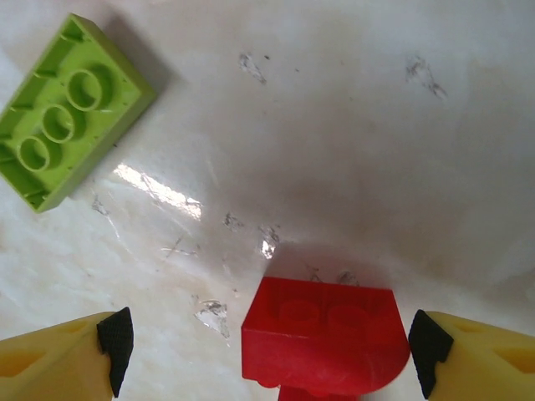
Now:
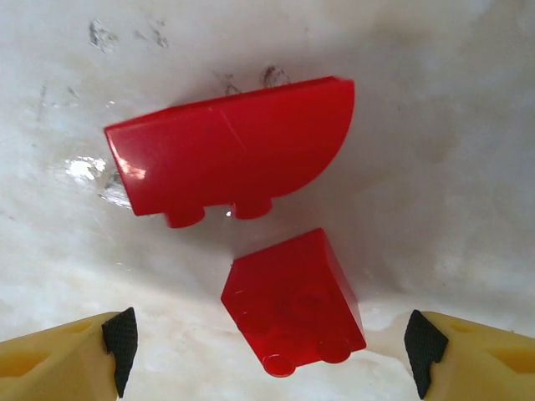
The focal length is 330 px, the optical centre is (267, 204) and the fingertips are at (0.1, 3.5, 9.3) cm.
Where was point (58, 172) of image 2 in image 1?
[169, 292]
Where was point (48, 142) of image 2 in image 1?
[168, 271]
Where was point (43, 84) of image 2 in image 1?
[179, 237]
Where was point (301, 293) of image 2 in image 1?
out of view
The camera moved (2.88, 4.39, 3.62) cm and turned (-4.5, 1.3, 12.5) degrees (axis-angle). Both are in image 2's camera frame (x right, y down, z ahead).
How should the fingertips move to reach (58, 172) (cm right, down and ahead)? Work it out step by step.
Same point in image 1: (169, 292)
Lens distortion: small
With the camera's turn undone = (169, 292) rotated by (4.5, -1.3, -12.5) degrees = (181, 285)
Parallax in x = 181 - 58 = 123 px
Pixels from centre = 181 - 267 = -86 px
Depth = (focal length · move right - pixels from centre · move ahead) / parallax = (330 · 2.88 - (-86) · 3.62) / 123 = (950.4 - (-311.32)) / 123 = 1261.72 / 123 = 10.3 cm
Right of the camera = (x - centre x) · depth / focal length = (58 - 267) · 10.3 / 330 = -6.5 cm
Down from the camera = (y - centre y) · depth / focal length = (172 - 204) · 10.3 / 330 = -1.0 cm
Offset = (right, down, depth) - fingertips = (-6.5, -1.0, 10.3) - (0.1, 3.5, 9.3) = (-6.6, -4.5, 1.0) cm
Would the fingertips close on that exact spot? no
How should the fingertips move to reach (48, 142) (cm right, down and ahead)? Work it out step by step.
Same point in image 1: (168, 271)
Lens distortion: small
With the camera's turn undone = (168, 271) rotated by (4.5, -1.3, -12.5) degrees = (175, 265)
Parallax in x = 175 - 48 = 127 px
Pixels from centre = 175 - 267 = -92 px
Depth = (focal length · move right - pixels from centre · move ahead) / parallax = (330 · 2.88 - (-92) · 3.62) / 127 = (950.4 - (-333.04)) / 127 = 1283.44 / 127 = 10.1 cm
Right of the camera = (x - centre x) · depth / focal length = (48 - 267) · 10.1 / 330 = -6.7 cm
Down from the camera = (y - centre y) · depth / focal length = (142 - 204) · 10.1 / 330 = -1.9 cm
Offset = (right, down, depth) - fingertips = (-6.7, -1.9, 10.1) - (0.1, 3.5, 9.3) = (-6.8, -5.4, 0.8) cm
Would the fingertips close on that exact spot? no
